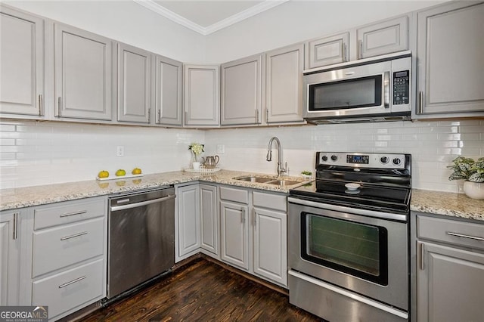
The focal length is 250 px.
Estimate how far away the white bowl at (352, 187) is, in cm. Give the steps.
Endpoints: (345, 186), (360, 186)
Real size ≈ 12.1 cm
Size in pixels = 360 - 345 = 15 px
Distance = focal length * real size / size in pixels = 250 * 12.1 / 15 = 201.7 cm
